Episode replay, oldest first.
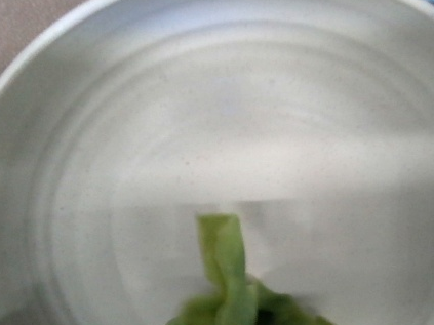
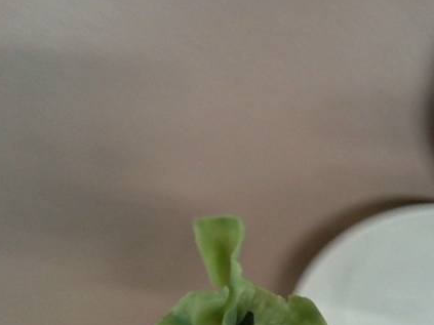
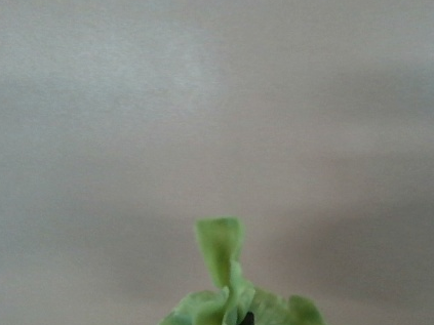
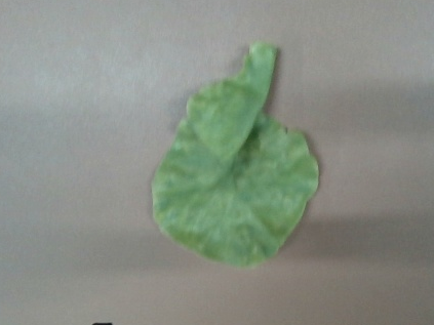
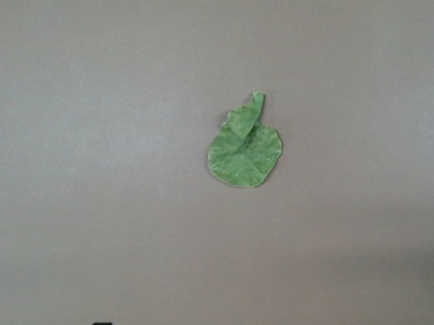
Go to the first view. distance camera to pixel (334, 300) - 147 mm.
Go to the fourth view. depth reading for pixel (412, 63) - 245 mm.
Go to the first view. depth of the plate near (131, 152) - 140 mm.
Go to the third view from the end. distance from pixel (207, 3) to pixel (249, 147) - 98 mm.
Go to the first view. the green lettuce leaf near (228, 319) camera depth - 128 mm.
